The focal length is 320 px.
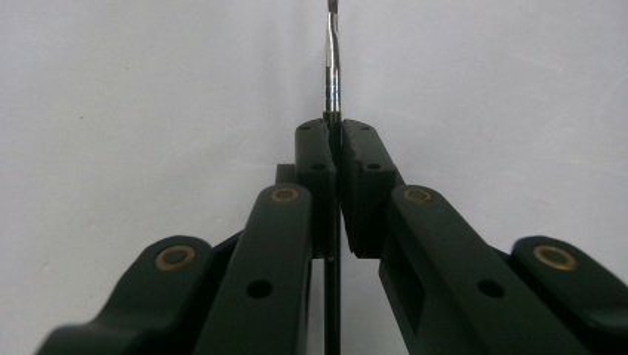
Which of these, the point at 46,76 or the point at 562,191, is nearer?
the point at 46,76

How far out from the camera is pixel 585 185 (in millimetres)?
135

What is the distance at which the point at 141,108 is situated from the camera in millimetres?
116

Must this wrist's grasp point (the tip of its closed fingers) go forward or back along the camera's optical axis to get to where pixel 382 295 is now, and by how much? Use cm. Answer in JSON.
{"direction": "forward", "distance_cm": 2.0}

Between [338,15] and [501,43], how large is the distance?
67 millimetres

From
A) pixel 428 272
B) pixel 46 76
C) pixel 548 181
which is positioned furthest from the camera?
pixel 548 181

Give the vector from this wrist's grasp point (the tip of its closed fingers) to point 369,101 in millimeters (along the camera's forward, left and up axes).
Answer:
(16, -17, 25)

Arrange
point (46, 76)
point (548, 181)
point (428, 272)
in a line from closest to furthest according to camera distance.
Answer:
point (428, 272), point (46, 76), point (548, 181)

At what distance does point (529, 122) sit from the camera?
0.13 m

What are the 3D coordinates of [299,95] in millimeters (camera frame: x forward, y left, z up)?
(121, 5, 31)

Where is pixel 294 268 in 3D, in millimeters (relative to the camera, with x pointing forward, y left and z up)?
(57, 4, -16)

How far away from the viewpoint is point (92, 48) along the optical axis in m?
0.11

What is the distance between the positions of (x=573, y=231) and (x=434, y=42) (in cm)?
9.9

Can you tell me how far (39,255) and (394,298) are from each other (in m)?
0.12

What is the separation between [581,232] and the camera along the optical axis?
0.14 metres

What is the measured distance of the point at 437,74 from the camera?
12.6cm

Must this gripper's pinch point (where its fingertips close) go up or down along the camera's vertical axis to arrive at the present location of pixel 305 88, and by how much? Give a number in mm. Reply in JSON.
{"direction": "up", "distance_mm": 29}

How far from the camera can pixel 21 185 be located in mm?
113

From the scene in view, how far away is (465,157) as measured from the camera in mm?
129

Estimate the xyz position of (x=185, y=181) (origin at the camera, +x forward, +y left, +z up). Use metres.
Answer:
(0.118, 0.047, -0.001)

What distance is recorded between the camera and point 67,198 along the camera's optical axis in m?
0.11

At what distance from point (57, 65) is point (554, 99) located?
0.627 ft

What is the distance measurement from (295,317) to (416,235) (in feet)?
0.10

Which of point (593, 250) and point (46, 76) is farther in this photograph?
point (593, 250)

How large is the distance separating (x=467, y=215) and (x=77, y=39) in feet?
0.53

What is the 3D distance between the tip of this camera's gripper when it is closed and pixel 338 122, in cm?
1.7
